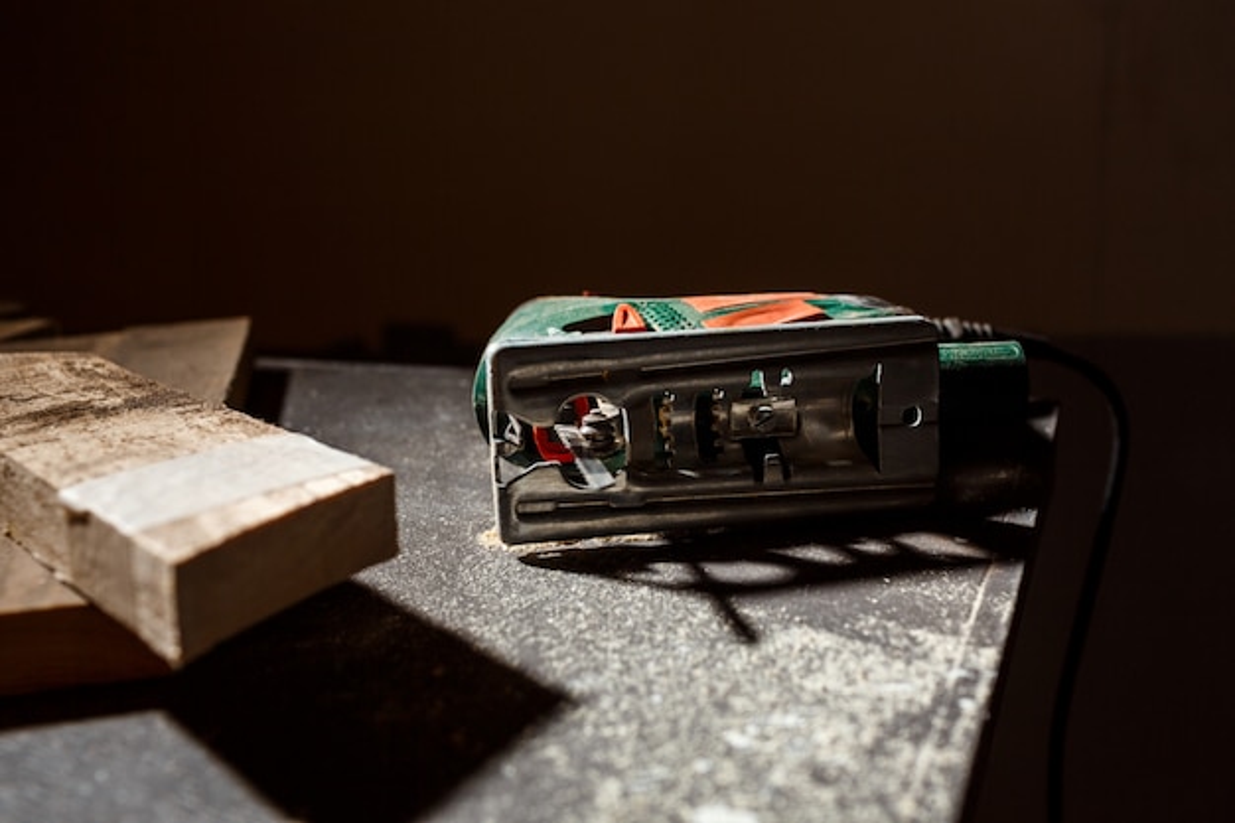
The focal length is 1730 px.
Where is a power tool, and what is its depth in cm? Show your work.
Location: (742, 415)
Endpoints: (478, 415), (1030, 411)
Span in the image = sqrt((1030 - 478)^2 + (415 - 411)^2) = 552 px
Physical span: about 20.5 cm
Distance = focal length * physical span / span in the image = 1730 * 20.5 / 552 = 64.2 cm
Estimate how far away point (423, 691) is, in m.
0.550
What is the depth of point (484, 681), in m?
0.554
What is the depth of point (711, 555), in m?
0.636
